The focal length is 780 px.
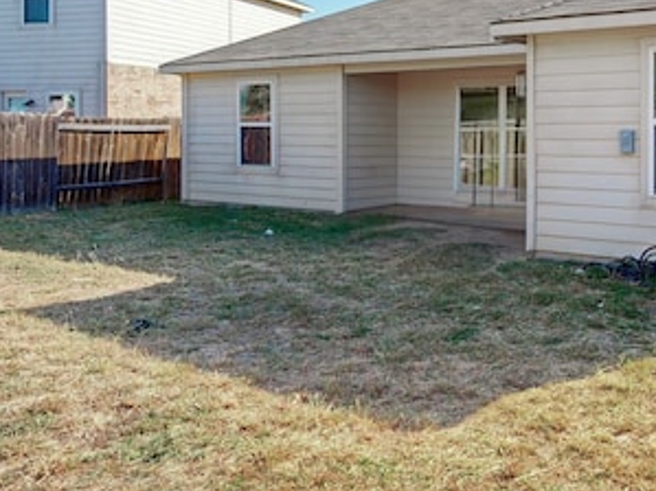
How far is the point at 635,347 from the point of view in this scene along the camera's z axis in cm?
587

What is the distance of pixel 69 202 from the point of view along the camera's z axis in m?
14.0

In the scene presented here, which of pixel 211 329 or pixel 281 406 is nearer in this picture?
pixel 281 406

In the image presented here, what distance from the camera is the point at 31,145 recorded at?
13186 mm

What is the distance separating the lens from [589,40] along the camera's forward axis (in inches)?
337

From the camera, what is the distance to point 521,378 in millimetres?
5076

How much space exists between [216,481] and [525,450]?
1489mm

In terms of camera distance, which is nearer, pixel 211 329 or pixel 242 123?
pixel 211 329

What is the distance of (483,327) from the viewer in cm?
633

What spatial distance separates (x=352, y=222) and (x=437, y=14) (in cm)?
367

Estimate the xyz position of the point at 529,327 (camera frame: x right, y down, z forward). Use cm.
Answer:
(154, 63, 636)

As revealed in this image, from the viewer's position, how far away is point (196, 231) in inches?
452

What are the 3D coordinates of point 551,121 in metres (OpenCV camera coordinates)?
(2.45, -1.39, 8.91)

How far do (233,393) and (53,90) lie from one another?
1515cm

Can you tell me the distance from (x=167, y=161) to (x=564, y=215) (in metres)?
9.42

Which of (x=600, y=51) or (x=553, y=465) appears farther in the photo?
(x=600, y=51)

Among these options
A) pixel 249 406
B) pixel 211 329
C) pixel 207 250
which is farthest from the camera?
pixel 207 250

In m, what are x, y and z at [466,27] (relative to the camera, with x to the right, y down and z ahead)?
(1.97, -3.17, 11.38)

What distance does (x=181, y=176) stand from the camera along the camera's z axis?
15.6 metres

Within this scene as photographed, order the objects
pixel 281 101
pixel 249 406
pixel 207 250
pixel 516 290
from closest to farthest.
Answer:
1. pixel 249 406
2. pixel 516 290
3. pixel 207 250
4. pixel 281 101

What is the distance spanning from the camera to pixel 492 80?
13148mm

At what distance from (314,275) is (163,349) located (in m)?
3.15

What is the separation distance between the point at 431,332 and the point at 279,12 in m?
19.9
